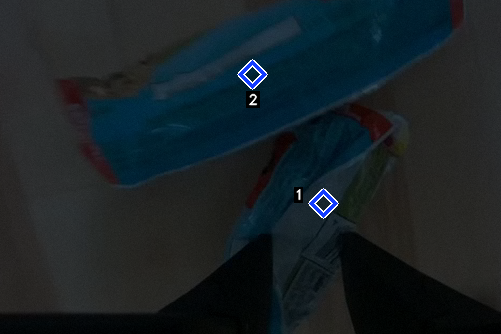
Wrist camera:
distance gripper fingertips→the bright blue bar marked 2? 2.2 in.
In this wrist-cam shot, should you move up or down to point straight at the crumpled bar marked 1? Up.
